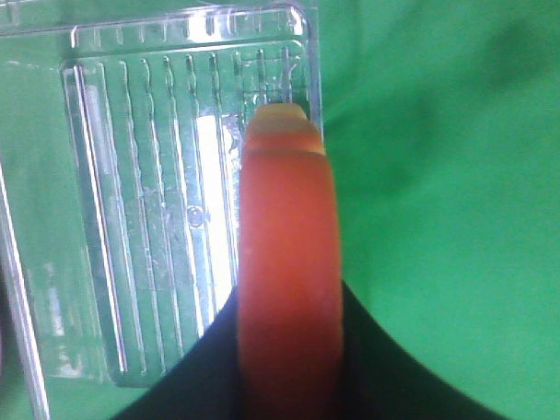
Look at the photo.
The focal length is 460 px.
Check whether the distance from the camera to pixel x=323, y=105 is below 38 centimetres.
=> yes
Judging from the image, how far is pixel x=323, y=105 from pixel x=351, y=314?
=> approximately 13.1 centimetres
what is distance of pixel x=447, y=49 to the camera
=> approximately 19.6 centimetres
